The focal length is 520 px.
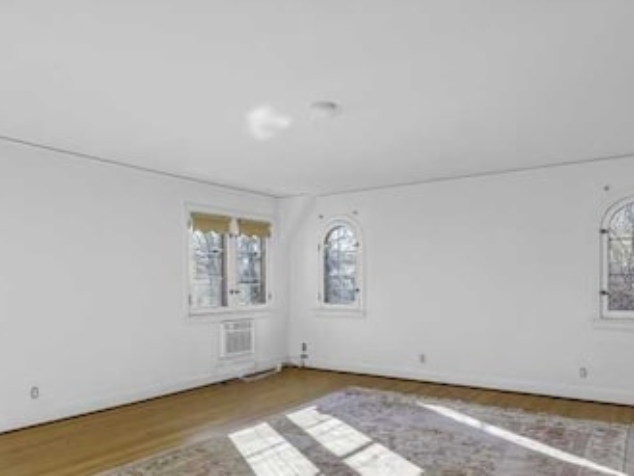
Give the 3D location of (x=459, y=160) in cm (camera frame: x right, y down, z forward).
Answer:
(149, -80, 572)

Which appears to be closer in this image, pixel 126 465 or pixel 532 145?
pixel 126 465

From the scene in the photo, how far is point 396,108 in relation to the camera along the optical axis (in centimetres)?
399

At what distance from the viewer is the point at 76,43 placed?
9.05 feet

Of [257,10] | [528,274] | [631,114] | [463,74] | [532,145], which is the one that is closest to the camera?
[257,10]

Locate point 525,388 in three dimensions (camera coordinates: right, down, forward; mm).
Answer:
(2342, 1724, 5999)

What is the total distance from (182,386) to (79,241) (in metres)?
2.10

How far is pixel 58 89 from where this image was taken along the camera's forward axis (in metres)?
3.40

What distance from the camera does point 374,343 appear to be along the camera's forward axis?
7.08 meters

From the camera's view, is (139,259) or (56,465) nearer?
(56,465)

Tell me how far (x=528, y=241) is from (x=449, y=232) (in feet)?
3.02

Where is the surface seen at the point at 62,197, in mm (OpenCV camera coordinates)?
(-2490, -385, 4971)

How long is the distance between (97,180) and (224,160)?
52.2 inches

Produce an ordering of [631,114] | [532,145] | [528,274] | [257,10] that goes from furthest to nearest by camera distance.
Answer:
1. [528,274]
2. [532,145]
3. [631,114]
4. [257,10]

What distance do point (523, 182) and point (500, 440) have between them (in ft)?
10.2

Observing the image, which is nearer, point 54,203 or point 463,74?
point 463,74

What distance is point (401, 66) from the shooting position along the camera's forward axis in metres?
3.21

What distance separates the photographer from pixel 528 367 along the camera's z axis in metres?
6.01

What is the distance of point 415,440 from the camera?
424cm

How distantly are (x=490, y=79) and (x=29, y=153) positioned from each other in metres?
3.97

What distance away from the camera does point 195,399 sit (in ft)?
18.3

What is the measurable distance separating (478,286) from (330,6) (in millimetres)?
4616

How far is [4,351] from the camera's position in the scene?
4.39 metres
